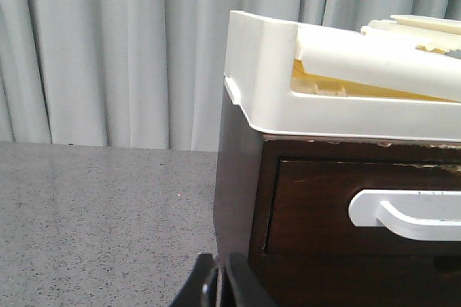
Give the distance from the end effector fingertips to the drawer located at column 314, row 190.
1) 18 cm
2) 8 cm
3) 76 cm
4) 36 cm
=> 1) 18 cm
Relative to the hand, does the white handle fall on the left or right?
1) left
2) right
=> 2) right
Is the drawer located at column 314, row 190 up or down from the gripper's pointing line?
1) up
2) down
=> 2) down
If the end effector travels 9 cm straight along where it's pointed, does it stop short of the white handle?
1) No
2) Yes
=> 2) Yes
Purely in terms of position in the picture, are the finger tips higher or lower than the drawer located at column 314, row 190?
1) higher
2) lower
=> 2) lower
